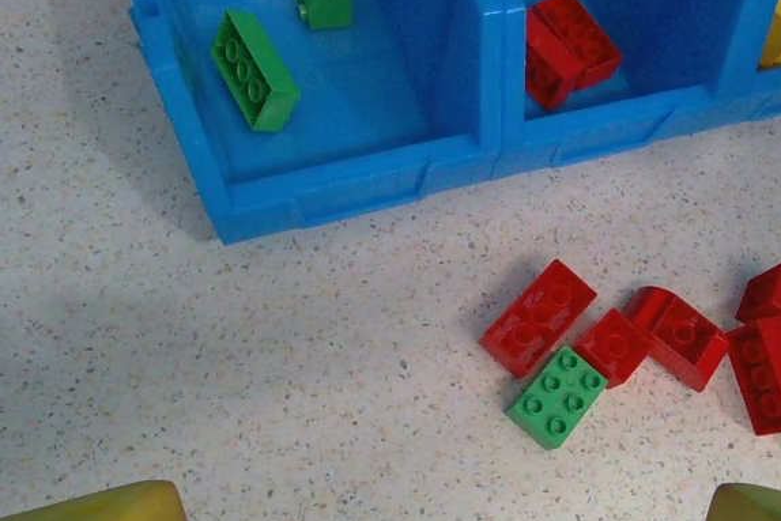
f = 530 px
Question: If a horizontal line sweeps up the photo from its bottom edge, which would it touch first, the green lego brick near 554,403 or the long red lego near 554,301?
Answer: the green lego brick

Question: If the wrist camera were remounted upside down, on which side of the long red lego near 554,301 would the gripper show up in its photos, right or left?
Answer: right

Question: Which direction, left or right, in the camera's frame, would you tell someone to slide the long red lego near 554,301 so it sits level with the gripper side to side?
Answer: left

